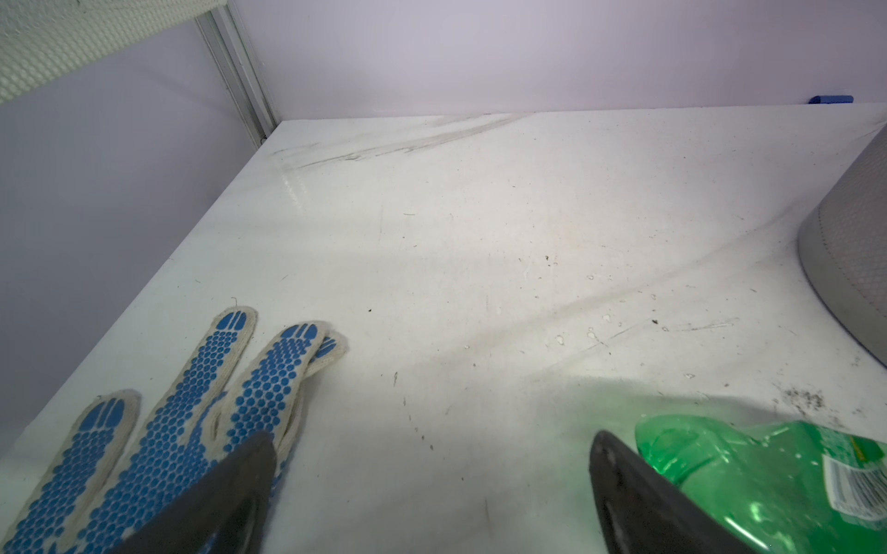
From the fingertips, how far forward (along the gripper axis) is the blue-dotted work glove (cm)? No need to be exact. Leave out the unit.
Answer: 2
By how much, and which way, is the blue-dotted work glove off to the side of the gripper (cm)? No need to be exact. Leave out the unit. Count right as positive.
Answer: -16
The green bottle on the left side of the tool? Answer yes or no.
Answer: No
